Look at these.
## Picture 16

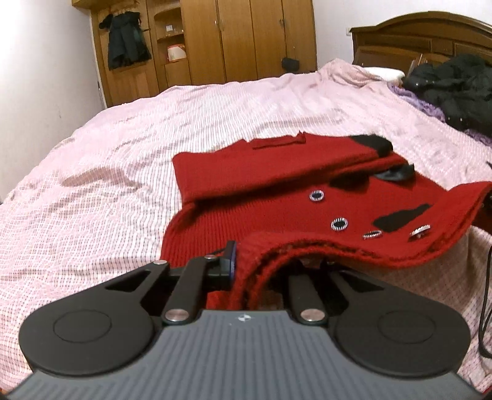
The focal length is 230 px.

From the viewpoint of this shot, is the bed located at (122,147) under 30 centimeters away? No
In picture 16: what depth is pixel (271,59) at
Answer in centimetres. 242.9 centimeters
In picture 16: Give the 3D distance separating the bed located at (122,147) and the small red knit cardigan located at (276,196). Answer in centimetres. 46.7 centimeters
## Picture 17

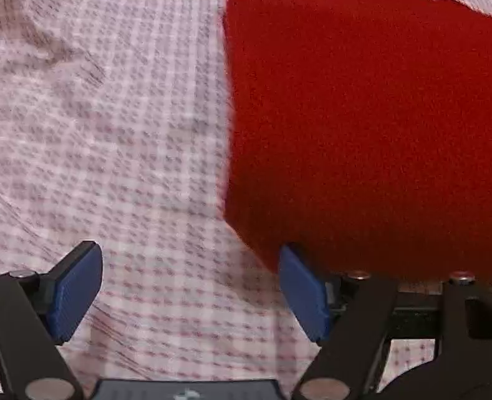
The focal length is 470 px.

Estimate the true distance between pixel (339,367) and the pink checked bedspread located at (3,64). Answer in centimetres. 26.7 centimeters
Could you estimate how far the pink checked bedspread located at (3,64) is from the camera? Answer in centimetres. 25.2 centimeters
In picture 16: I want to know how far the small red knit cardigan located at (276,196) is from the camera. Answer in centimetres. 32.7 centimeters
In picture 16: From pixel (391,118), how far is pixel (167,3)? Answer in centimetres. 321.2 centimeters
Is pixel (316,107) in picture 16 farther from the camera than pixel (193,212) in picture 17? Yes
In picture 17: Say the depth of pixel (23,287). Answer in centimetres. 9.6 centimeters
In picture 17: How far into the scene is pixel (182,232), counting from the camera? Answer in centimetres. 20.6 centimeters
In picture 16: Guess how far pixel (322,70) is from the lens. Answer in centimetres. 143.8 centimeters
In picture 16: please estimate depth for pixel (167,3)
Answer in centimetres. 217.9 centimeters
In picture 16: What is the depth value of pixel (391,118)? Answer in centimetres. 58.5 centimeters
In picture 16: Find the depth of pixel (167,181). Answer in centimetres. 40.5 centimeters
